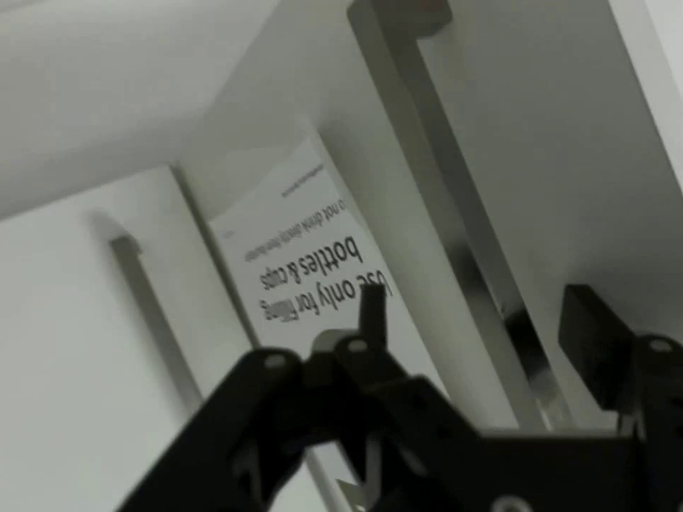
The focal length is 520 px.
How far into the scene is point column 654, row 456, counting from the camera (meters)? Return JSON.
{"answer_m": 0.08}
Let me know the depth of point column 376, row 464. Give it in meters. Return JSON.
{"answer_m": 0.10}
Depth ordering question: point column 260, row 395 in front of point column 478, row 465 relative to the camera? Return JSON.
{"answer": false}
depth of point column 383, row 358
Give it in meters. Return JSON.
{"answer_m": 0.12}
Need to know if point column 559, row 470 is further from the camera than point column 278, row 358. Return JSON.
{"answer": false}
